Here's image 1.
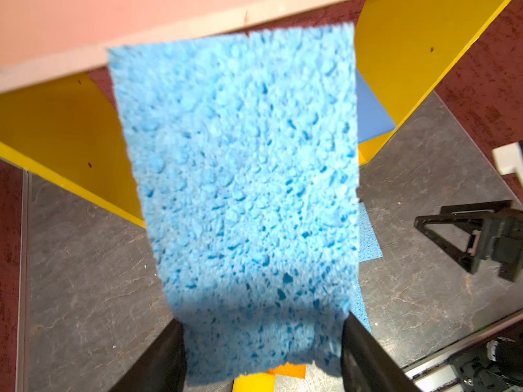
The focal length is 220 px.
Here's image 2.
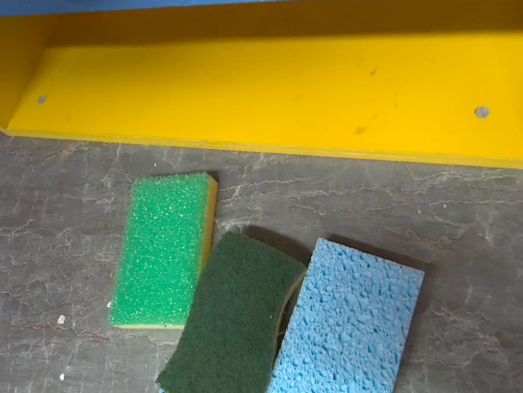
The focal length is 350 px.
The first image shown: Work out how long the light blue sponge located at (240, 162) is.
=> about 113 mm
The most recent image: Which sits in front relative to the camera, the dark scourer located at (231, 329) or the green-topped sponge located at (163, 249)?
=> the dark scourer
